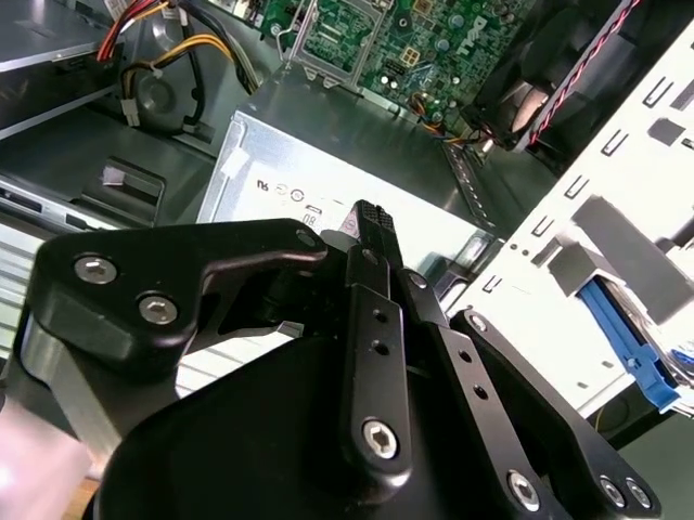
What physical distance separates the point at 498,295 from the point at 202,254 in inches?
6.69

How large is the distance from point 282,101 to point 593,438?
0.202m

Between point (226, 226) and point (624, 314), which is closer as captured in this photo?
point (226, 226)

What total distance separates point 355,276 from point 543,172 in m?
0.155

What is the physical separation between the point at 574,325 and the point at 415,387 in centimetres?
43.0

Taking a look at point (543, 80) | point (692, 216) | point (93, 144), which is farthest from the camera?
point (692, 216)

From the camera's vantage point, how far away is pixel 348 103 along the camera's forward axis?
28.6cm

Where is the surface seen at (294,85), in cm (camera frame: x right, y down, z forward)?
(-3.1, -10.6, 26.0)

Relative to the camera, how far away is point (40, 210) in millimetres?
209

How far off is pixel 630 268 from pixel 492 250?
16.1cm

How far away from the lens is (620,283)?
364mm

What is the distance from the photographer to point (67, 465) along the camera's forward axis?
0.385 meters

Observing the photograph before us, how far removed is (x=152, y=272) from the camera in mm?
78

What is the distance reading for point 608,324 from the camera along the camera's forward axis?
33.5cm

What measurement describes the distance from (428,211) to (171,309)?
15.8cm

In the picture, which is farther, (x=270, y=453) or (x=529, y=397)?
(x=529, y=397)

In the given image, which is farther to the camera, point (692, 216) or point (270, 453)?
point (692, 216)

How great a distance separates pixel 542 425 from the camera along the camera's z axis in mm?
95

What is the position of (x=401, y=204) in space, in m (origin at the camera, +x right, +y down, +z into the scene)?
(0.027, -0.026, 0.209)

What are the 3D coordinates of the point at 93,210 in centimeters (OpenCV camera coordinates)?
(-12.7, -2.4, 21.4)

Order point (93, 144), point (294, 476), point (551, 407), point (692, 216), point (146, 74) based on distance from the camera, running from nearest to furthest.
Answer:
1. point (294, 476)
2. point (551, 407)
3. point (93, 144)
4. point (146, 74)
5. point (692, 216)

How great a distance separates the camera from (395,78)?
12.04 inches

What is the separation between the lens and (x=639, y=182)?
1.171 ft
